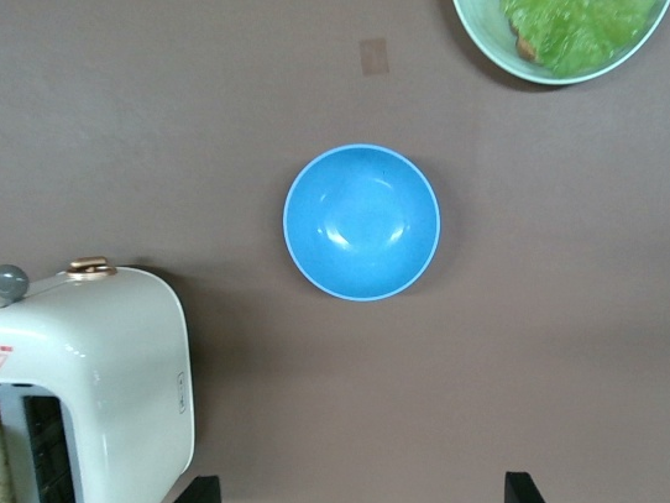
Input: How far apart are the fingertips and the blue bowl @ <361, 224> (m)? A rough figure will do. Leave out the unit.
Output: 0.32
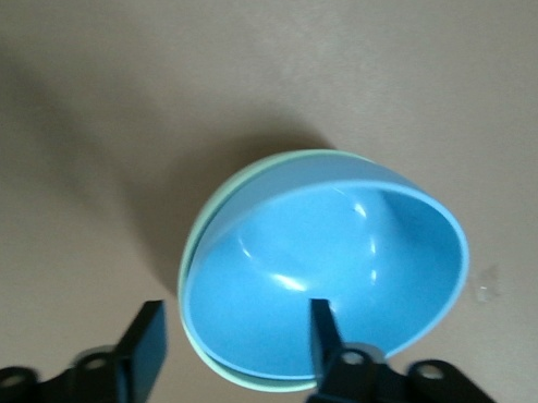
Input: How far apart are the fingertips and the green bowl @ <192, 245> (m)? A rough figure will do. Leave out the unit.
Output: 0.05
